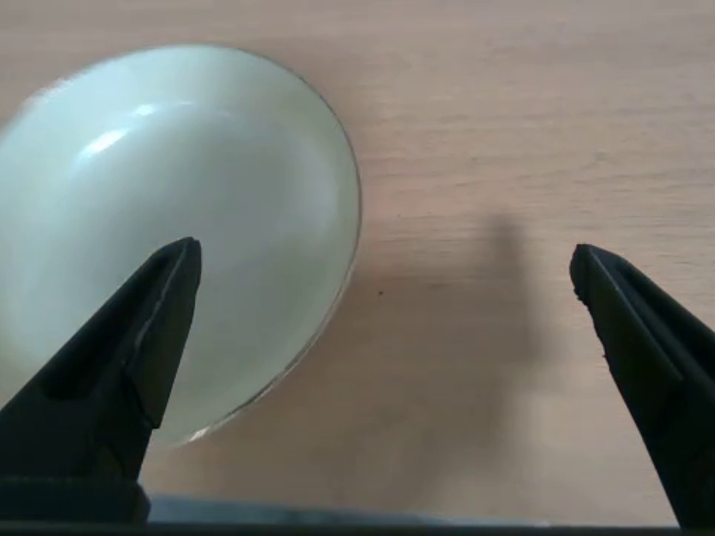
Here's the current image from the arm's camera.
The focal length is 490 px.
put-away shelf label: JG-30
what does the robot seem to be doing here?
handling a dish on a table
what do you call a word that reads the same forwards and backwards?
it's called a palindrome.
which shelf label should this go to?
JG-30
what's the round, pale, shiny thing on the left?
a plate or shallow bowl
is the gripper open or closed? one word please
open
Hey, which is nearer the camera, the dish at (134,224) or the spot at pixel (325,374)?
That's the spot at pixel (325,374).
